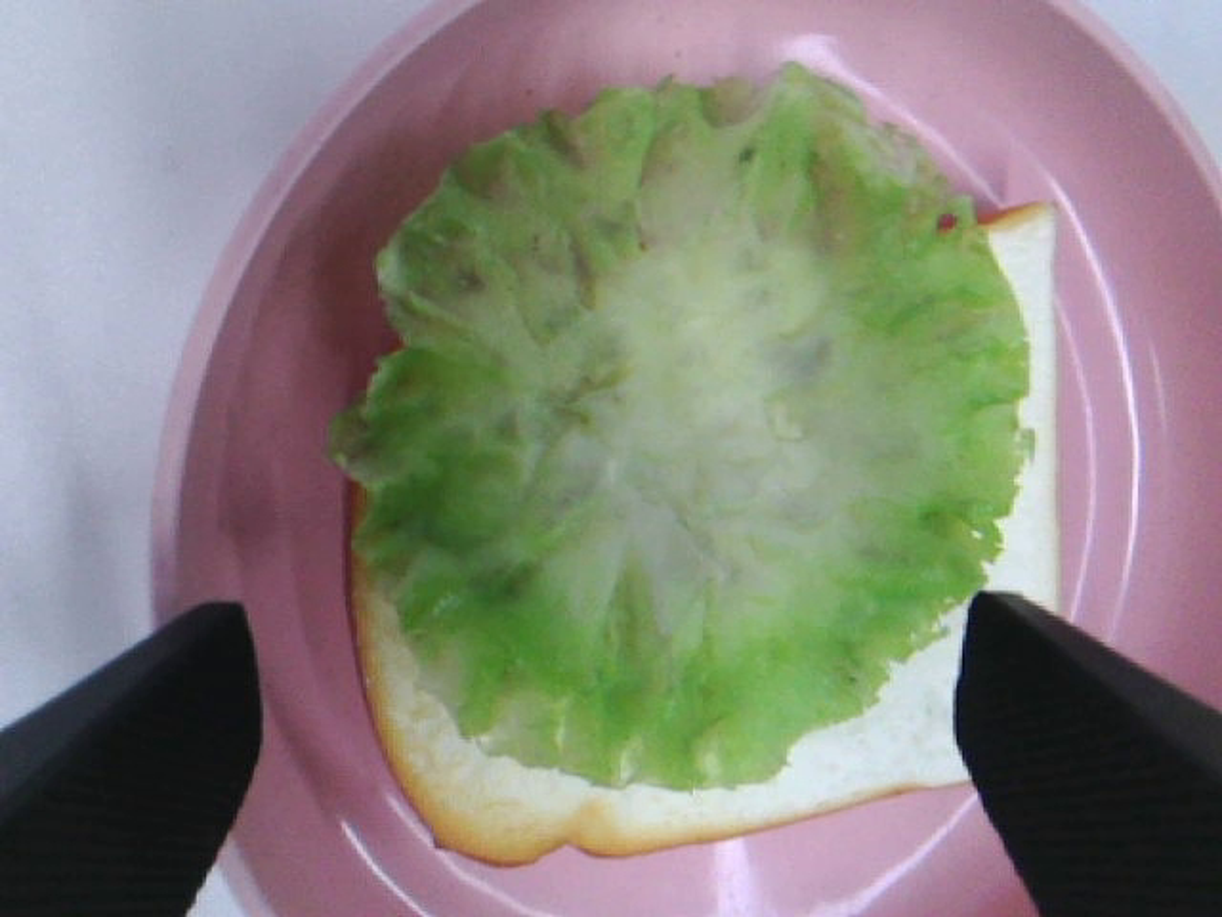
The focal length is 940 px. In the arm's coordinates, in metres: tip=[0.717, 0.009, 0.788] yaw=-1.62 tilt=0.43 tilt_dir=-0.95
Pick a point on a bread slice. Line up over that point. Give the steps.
Bread slice: at (499, 810)
Where the gripper would land: (543, 601)
Error right in the image: about -0.005 m
Error up in the image: about -0.034 m
Image right, in the arm's axes = (cos(yaw), sin(yaw)) = (cos(-1.62), sin(-1.62)) = (-0.049, -0.999)
Image up, in the arm's axes = (-sin(yaw), cos(yaw)) = (0.999, -0.049)
Move = error right * image right + error up * image up = -0.005 * (-0.049, -0.999) + (-0.034) * (0.999, -0.049) = (-0.034, 0.007) m
Goal = tip + move = (0.717, 0.009) + (-0.034, 0.007) = (0.683, 0.016) m
Length of the move = sqrt((-0.034)^2 + 0.007^2) = 0.035 m
Lined up already (within 0.02 m)? 0.035 >= 0.02, so no
